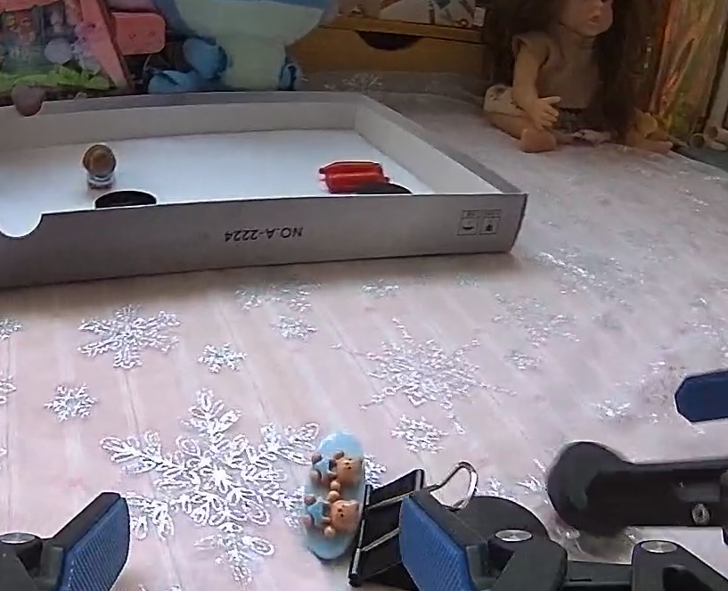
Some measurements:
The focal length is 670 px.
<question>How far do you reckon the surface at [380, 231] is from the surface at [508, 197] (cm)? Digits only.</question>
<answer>8</answer>
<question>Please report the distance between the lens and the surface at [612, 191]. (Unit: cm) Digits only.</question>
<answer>53</answer>
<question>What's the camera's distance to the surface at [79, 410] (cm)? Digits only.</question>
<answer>21</answer>
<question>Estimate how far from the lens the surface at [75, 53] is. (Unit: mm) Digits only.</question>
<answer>446</answer>
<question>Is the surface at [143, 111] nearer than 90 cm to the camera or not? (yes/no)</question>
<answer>Yes.</answer>
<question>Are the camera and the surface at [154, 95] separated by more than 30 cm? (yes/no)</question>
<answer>Yes.</answer>
